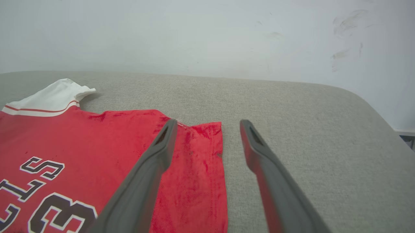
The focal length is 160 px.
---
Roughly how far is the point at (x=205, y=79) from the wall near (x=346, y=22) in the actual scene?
approximately 0.421 m

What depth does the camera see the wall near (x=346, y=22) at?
approximately 0.413 m

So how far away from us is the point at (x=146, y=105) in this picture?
approximately 0.304 m

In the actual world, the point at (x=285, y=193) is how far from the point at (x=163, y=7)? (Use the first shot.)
approximately 0.539 m

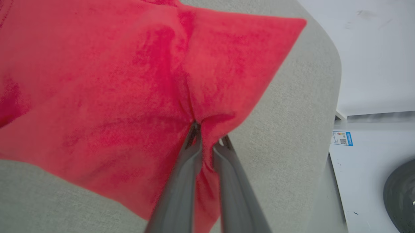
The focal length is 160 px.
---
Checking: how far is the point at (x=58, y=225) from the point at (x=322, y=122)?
approximately 0.384 m

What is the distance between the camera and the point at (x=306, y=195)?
approximately 0.262 m

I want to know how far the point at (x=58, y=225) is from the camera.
approximately 0.139 m

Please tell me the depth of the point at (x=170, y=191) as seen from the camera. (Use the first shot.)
approximately 0.170 m

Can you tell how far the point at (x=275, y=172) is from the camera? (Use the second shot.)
approximately 0.232 m

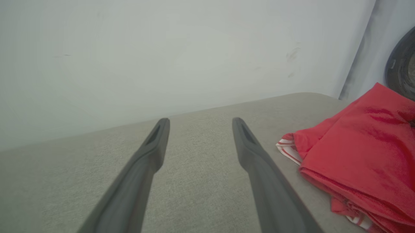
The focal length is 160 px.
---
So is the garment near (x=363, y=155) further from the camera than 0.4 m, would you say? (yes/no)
no

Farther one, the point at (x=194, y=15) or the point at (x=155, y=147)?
the point at (x=194, y=15)

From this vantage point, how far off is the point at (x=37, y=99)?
approximately 0.429 m

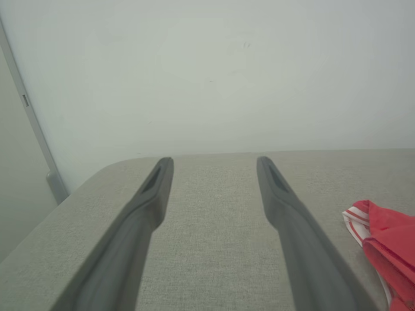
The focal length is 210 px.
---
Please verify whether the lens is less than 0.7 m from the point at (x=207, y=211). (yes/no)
yes

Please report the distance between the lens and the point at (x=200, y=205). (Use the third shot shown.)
approximately 0.201 m

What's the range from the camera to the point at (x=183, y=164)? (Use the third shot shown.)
approximately 0.263 m

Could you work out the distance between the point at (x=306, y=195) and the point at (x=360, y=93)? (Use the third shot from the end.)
approximately 0.629 m

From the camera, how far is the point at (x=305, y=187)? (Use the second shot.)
approximately 0.261 m

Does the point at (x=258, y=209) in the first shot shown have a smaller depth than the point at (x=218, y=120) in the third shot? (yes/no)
yes

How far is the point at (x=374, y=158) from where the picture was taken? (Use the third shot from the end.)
approximately 0.740 m

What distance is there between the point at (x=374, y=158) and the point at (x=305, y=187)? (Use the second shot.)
approximately 0.798 m

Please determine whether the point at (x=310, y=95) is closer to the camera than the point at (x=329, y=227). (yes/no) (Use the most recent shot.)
no

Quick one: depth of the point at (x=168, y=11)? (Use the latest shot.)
approximately 0.565 m

